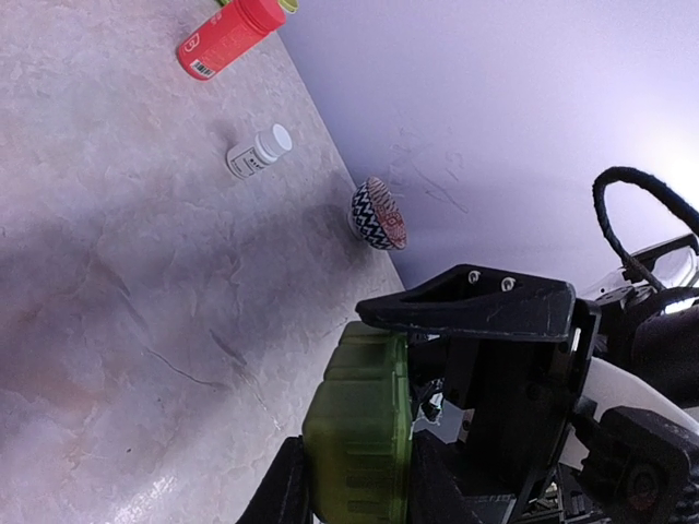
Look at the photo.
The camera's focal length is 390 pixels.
A scanner reads this picture one horizontal line at a time, beginning with the bottom line. Which of the small white-capped bottle located at (253, 155) or the red-orange bottle located at (244, 22) does it reach first?
[a] the red-orange bottle
[b] the small white-capped bottle
Answer: [b]
Before grasping, the arm should get the red-orange bottle located at (244, 22) into the image centre. Should the camera yaw right or left?
[a] right
[b] left
Answer: [b]
To put the red-orange bottle located at (244, 22) at the image centre by turning the camera, should the camera turn left or right?
[a] right
[b] left
Answer: [b]
Suppose a hand presses on the camera-view right side of the small white-capped bottle located at (253, 155) and shoves it sideways; will the small white-capped bottle located at (253, 155) go toward the gripper or away from the gripper?
[a] toward the gripper
[b] away from the gripper
Answer: [b]
